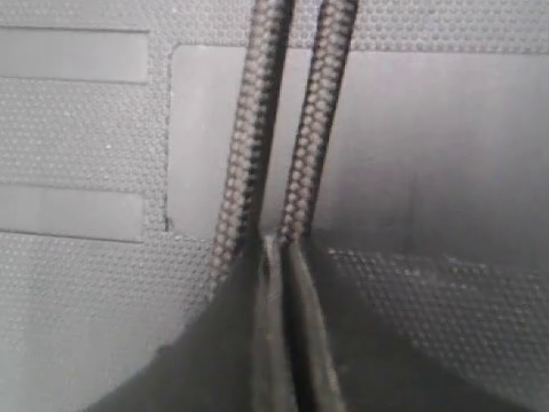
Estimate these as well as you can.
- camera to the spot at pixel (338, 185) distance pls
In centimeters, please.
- about 13 centimeters
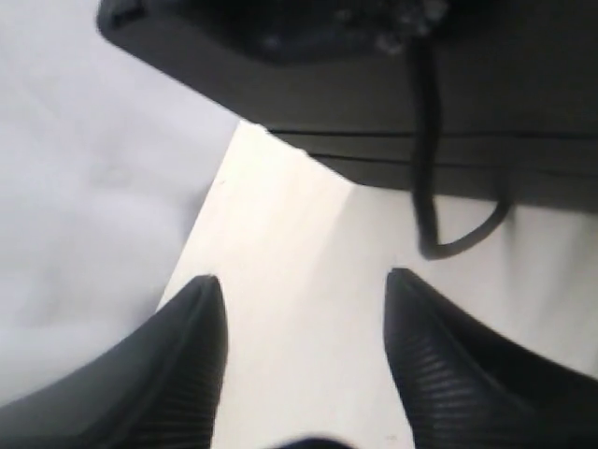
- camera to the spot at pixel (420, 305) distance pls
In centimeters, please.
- about 9 centimeters
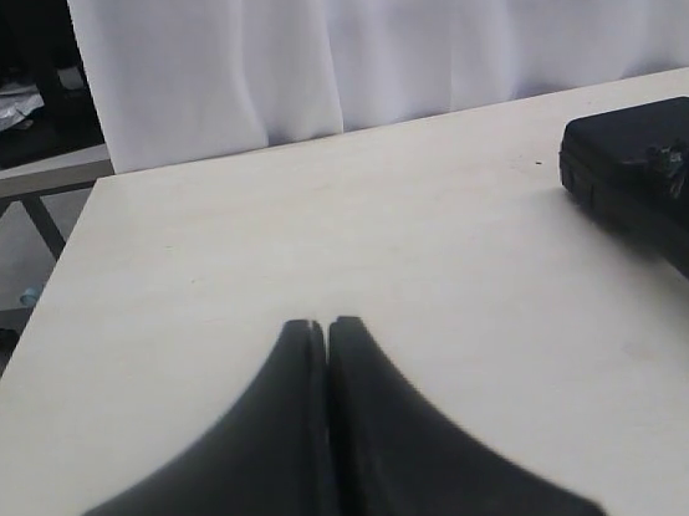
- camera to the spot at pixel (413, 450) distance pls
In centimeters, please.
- about 7 centimeters
